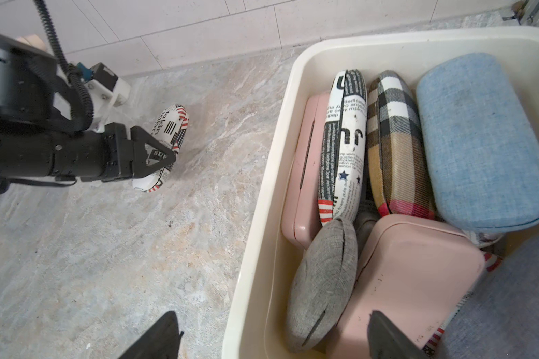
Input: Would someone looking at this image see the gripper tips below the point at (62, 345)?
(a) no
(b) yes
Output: a
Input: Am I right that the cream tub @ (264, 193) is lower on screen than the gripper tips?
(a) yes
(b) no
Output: b
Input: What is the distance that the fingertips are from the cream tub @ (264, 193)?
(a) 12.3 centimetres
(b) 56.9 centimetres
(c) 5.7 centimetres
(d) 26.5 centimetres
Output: a
